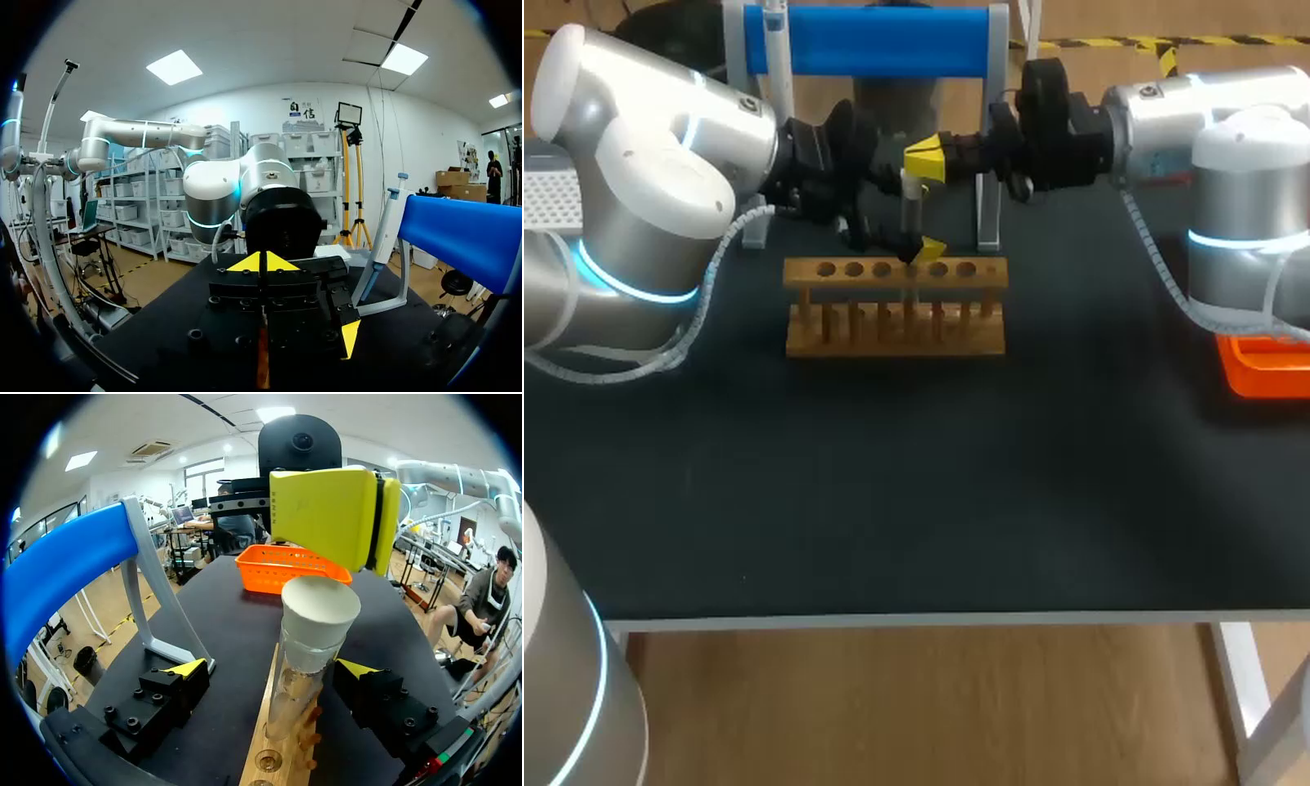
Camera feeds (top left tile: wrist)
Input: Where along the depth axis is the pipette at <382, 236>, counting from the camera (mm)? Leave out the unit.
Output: 208
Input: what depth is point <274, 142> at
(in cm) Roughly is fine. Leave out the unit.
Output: 178
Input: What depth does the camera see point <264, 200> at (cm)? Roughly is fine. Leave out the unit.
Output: 14
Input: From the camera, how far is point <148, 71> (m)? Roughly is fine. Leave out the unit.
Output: 1.49
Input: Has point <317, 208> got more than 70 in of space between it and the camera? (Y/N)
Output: Y.
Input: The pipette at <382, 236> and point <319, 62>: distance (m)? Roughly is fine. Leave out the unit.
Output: 2.37
